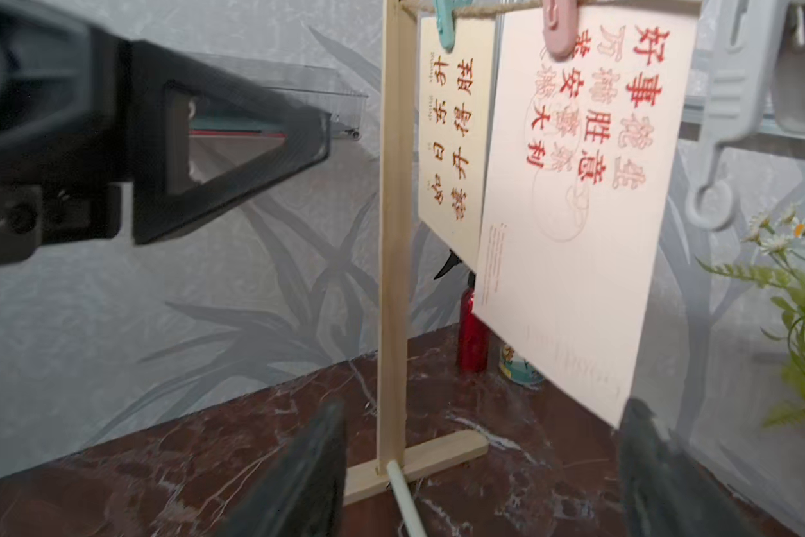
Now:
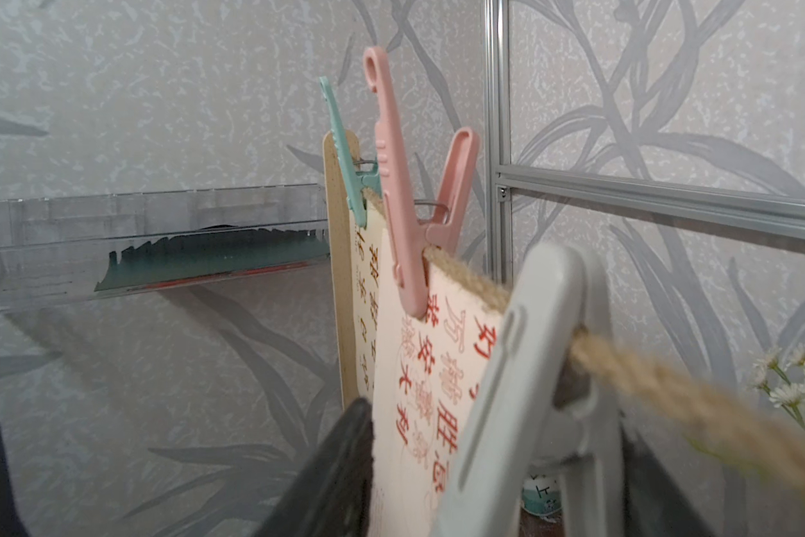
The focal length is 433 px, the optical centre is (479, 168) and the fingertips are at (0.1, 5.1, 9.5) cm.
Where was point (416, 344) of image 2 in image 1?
[558, 82]
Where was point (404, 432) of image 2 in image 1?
[538, 160]
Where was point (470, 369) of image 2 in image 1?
[629, 69]
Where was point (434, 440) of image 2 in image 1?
[581, 143]
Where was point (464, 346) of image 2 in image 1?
[621, 54]
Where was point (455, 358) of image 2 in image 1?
[610, 69]
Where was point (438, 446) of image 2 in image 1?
[586, 145]
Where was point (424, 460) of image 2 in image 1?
[567, 165]
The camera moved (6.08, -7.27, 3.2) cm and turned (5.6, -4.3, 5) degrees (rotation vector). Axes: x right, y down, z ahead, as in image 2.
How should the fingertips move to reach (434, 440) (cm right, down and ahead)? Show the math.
Same point in image 1: (581, 143)
Lens distortion: small, but non-square pixels can throw off triangulation
Depth: about 13.6 cm
Right of the camera: about -1.4 cm
Down from the camera: about 8.0 cm
Offset = (right, down, depth) - fingertips = (-1.4, 8.0, 13.6) - (0.1, 5.1, 9.5) = (-1.5, 2.9, 4.1) cm
Between the fingers? no
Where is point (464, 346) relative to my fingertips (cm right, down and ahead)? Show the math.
Same point in image 1: (621, 54)
Lens distortion: small, but non-square pixels can throw off triangulation
Depth: about 12.0 cm
Right of the camera: about -0.4 cm
Down from the camera: about 4.6 cm
Offset = (right, down, depth) - fingertips = (-0.4, 4.6, 12.0) - (0.1, 5.1, 9.5) = (-0.5, -0.5, 2.5) cm
Between the fingers? no
